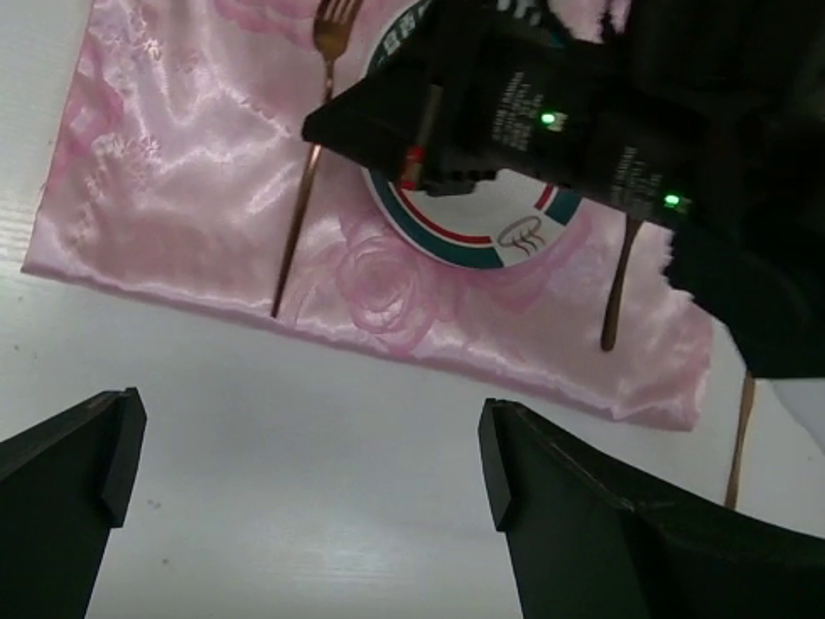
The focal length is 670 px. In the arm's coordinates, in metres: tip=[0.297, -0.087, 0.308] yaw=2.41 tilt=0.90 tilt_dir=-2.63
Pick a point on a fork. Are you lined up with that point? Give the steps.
Fork: at (343, 0)
Going straight down, the gripper lands at: (151, 343)
Offset right in the image ≈ 0.119 m
Offset up in the image ≈ 0.225 m
Image right, in the arm's axes = (cos(yaw), sin(yaw)) = (cos(2.41), sin(2.41)) = (-0.744, 0.668)
Image up, in the arm's axes = (-sin(yaw), cos(yaw)) = (-0.668, -0.744)
Move = offset right × image right + offset up × image up = 0.119 × (-0.744, 0.668) + 0.225 × (-0.668, -0.744) = (-0.239, -0.088) m
Target = tip + move = (0.297, -0.087) + (-0.239, -0.088) = (0.058, -0.175) m
Distance to move = √((-0.239)² + (-0.088)²) = 0.255 m
Lined up (within 0.02 m)? 0.255 ≥ 0.02, so no
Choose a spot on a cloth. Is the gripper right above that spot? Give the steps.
Cloth: at (177, 157)
Going straight down, the gripper lands at: (151, 343)
Offset right in the image ≈ 0.016 m
Offset up in the image ≈ 0.117 m
Image right, in the arm's axes = (cos(yaw), sin(yaw)) = (cos(2.41), sin(2.41)) = (-0.744, 0.668)
Image up, in the arm's axes = (-sin(yaw), cos(yaw)) = (-0.668, -0.744)
Move = offset right × image right + offset up × image up = 0.016 × (-0.744, 0.668) + 0.117 × (-0.668, -0.744) = (-0.090, -0.076) m
Target = tip + move = (0.297, -0.087) + (-0.090, -0.076) = (0.207, -0.163) m
Distance to move = √((-0.090)² + (-0.076)²) = 0.118 m
Lined up (within 0.02 m)? 0.118 ≥ 0.02, so no
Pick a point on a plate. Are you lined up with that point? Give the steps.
Plate: at (493, 228)
Going straight down, the gripper lands at: (151, 343)
Offset right in the image ≈ 0.247 m
Offset up in the image ≈ 0.084 m
Image right, in the arm's axes = (cos(yaw), sin(yaw)) = (cos(2.41), sin(2.41)) = (-0.744, 0.668)
Image up, in the arm's axes = (-sin(yaw), cos(yaw)) = (-0.668, -0.744)
Move = offset right × image right + offset up × image up = 0.247 × (-0.744, 0.668) + 0.084 × (-0.668, -0.744) = (-0.240, 0.103) m
Target = tip + move = (0.297, -0.087) + (-0.240, 0.103) = (0.057, 0.016) m
Distance to move = √((-0.240)² + 0.103²) = 0.261 m
Lined up (within 0.02 m)? 0.261 ≥ 0.02, so no
